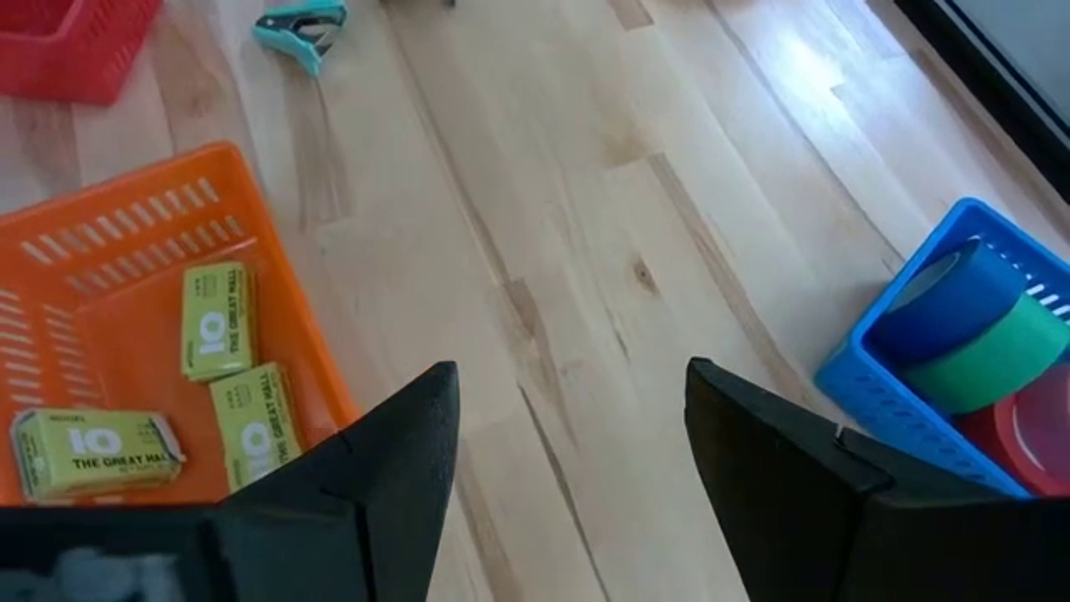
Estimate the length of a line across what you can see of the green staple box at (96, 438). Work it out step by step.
Real size: about 3.1 cm
Edge pixels: (92, 409), (104, 492)
Apparent size = sqrt((104 - 92)^2 + (492 - 409)^2) = 84 px
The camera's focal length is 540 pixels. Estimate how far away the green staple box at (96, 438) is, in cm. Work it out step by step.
Depth = focal length * real size / apparent size = 540 * 3.1 / 84 = 19.9 cm
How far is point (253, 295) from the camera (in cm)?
26.2
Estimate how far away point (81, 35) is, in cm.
26.4
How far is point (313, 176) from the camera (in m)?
0.298
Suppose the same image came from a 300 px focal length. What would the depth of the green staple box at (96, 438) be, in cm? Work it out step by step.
Depth = focal length * real size / apparent size = 300 * 3.1 / 84 = 11.1 cm
